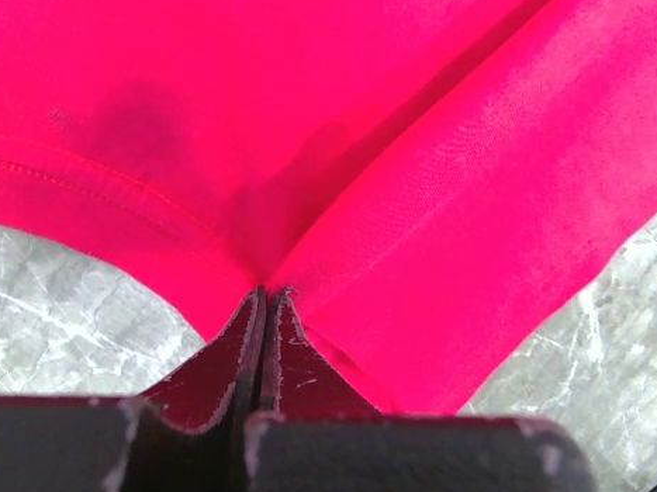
Operator: Can you tell if pixel (177, 228) is closer to the camera than pixel (125, 49)?
Robot: no
Operator: Which is at a greater distance from the camera, pixel (100, 314) or pixel (45, 151)?
Robot: pixel (100, 314)
Operator: distance camera the cloth near (310, 85)
Robot: 16.5 cm
